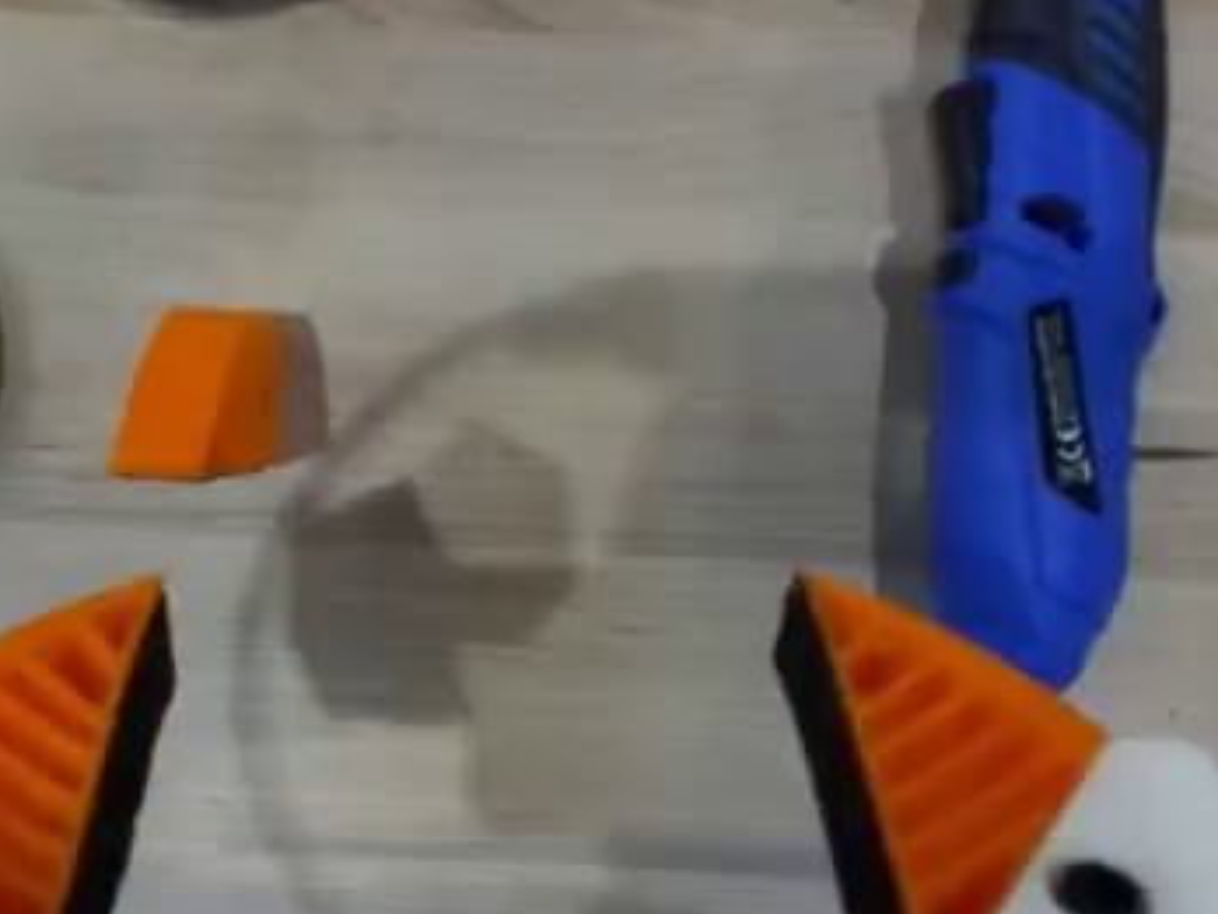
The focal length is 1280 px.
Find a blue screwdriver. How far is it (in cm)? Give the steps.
Position in the image: (1051, 117)
Edge pixels: (937, 313), (1165, 315)
Size in the image = sqrt((1165 - 937)**2 + (315 - 313)**2) = 228 px
True size ~ 5.3 cm
Distance from the camera = focal length * true size / size in the image = 1280 * 5.3 / 228 = 29.8 cm
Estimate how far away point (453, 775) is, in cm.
36.0
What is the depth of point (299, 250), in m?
0.35
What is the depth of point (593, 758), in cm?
35.8
